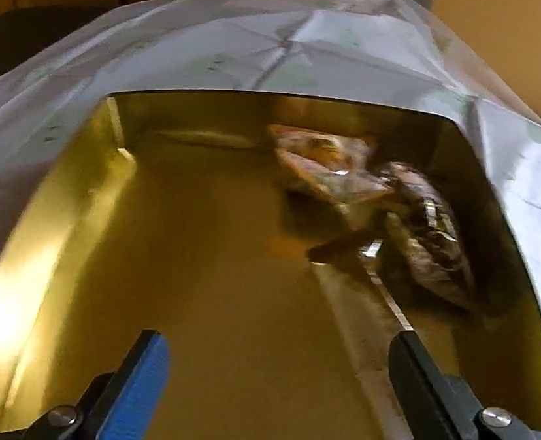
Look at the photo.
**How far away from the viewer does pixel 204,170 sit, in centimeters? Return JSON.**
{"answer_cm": 29.2}

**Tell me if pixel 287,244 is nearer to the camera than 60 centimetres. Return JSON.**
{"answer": true}

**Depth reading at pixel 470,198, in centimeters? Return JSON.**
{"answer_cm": 24.7}

